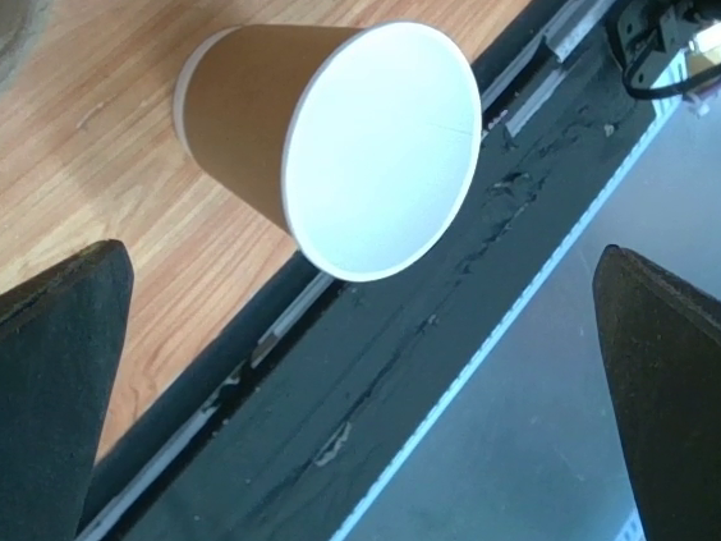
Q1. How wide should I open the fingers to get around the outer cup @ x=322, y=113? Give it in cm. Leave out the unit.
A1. 10.5

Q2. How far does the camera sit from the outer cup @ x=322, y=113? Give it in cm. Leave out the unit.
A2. 25.2

